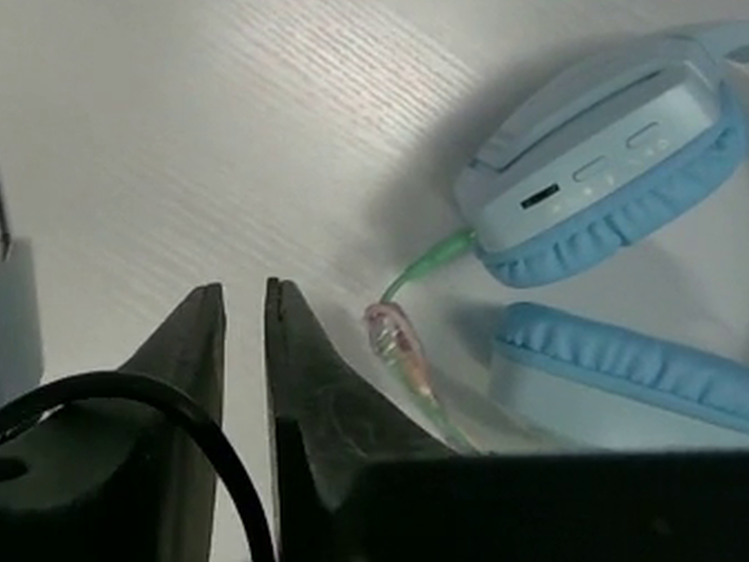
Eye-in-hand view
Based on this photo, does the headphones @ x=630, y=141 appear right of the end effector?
yes
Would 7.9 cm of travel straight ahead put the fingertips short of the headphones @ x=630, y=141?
yes
